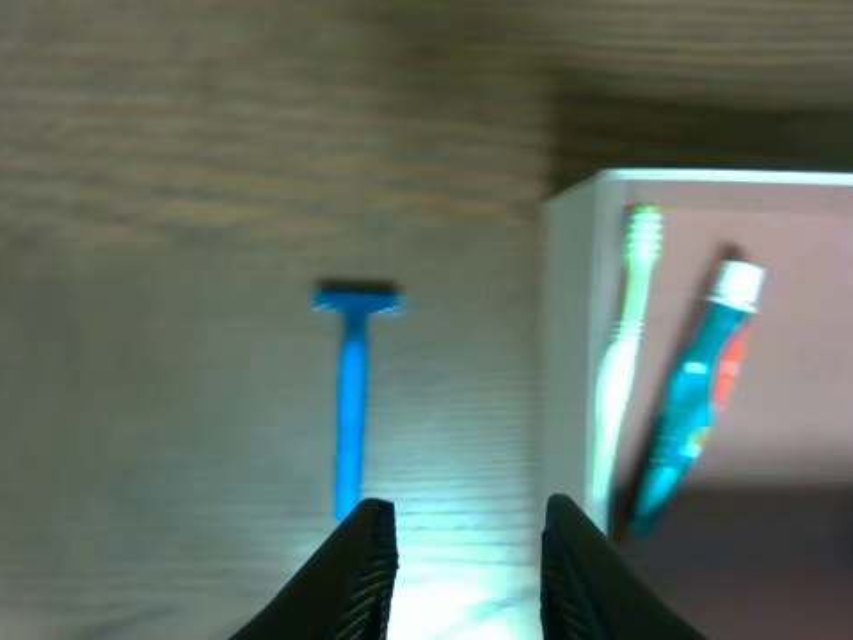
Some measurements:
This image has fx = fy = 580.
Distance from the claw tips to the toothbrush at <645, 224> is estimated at 21 cm.
